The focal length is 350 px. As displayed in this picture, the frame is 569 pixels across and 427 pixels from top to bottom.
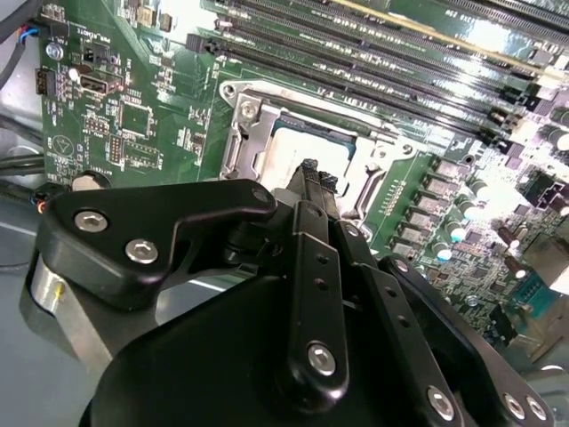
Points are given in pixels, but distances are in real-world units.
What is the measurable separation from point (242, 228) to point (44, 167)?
0.581ft

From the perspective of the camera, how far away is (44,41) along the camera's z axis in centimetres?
17.0

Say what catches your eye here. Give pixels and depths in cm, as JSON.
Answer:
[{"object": "green motherboard", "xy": [134, 116], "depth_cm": 18.4}]

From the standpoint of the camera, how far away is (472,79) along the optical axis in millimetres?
158

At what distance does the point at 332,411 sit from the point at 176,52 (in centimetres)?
16.4

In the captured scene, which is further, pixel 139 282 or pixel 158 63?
pixel 158 63

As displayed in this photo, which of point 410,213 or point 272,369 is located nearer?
point 272,369

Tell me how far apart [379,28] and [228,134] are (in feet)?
0.28

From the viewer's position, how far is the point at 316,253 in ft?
0.31

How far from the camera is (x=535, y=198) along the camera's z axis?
0.18m

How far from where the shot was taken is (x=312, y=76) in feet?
0.54

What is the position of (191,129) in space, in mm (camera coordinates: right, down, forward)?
(-48, -43, 185)

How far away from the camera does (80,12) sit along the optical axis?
16.3 centimetres

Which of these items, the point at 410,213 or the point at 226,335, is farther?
the point at 410,213

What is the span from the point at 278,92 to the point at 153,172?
0.278 feet

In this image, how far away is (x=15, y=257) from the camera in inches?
7.91

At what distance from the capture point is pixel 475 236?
0.20m

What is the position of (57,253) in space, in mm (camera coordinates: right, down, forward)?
(-44, 8, 68)
